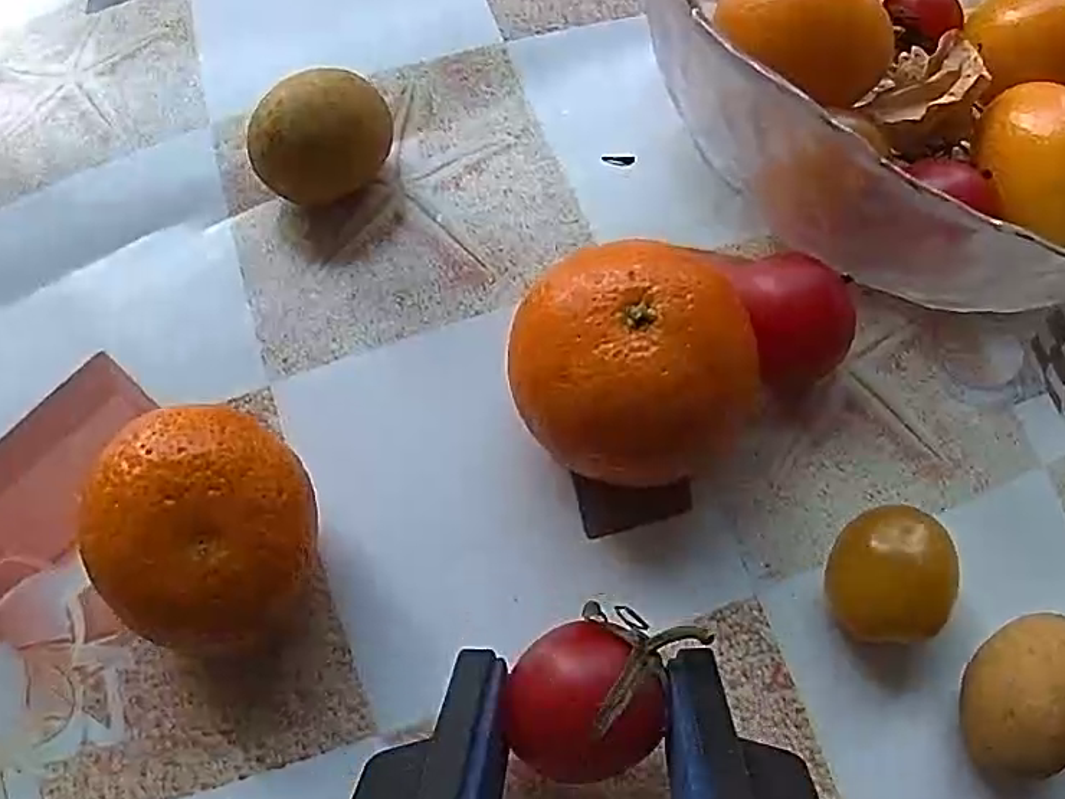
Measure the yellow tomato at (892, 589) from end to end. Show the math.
Actual size ≈ 2.2 cm
Opposite edges: (892, 504), (892, 645)
Size in pixels = 645 - 504 = 141 px
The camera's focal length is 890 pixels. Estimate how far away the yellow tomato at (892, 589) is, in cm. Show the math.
Distance from the camera = focal length * actual size / size in pixels = 890 * 2.2 / 141 = 13.9 cm
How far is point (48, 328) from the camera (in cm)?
14.8
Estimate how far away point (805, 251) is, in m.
0.148
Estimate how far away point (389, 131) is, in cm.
15.4
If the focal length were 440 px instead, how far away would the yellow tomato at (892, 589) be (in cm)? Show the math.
Distance from the camera = focal length * actual size / size in pixels = 440 * 2.2 / 141 = 6.9 cm
